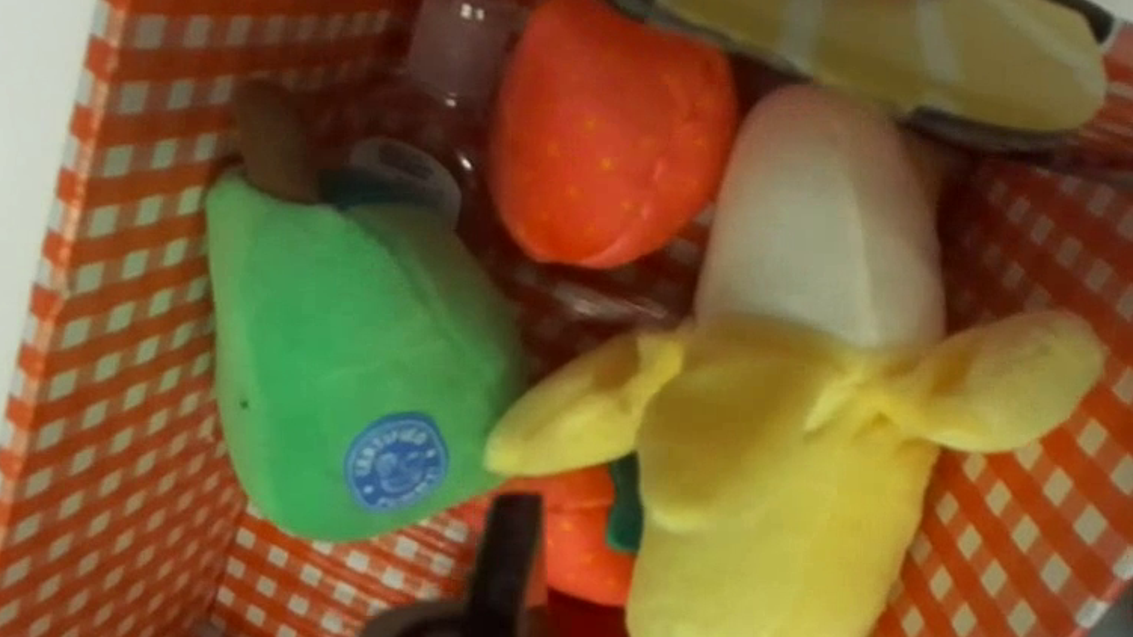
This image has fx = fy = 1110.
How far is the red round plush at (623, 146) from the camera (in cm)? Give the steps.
Real size ≈ 4.4 cm
Opposite edges: (498, 105), (720, 179)
Apparent size = sqrt((720 - 498)^2 + (179 - 105)^2) = 234 px
Depth = focal length * real size / apparent size = 1110 * 4.4 / 234 = 20.9 cm
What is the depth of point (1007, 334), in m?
0.18
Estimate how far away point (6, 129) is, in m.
0.27
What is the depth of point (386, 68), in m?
0.24
